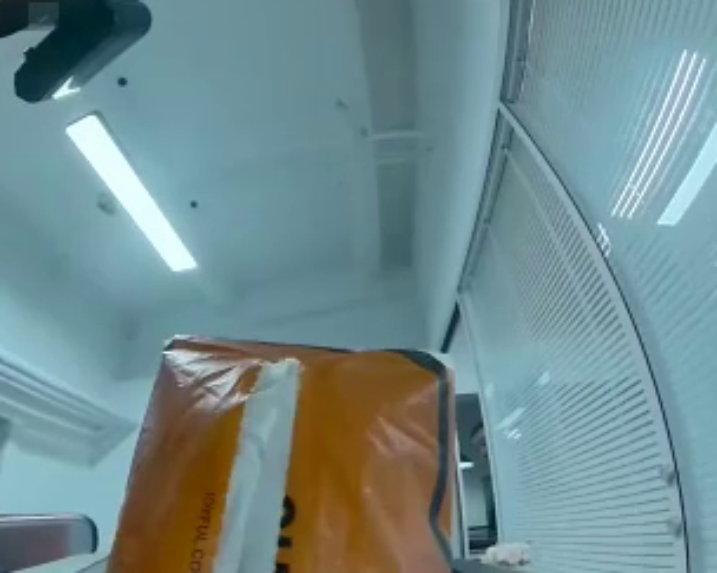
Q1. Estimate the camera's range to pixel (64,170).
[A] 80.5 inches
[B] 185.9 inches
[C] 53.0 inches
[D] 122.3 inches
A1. [A]

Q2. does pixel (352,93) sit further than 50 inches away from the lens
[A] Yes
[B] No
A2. [A]

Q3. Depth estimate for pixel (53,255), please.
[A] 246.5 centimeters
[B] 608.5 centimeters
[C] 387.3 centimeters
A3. [A]

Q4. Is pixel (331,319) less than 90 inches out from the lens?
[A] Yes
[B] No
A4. [B]

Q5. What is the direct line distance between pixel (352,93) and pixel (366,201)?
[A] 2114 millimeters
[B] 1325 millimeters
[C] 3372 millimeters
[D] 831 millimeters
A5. [D]

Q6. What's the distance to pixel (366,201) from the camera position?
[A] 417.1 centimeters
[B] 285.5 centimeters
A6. [B]

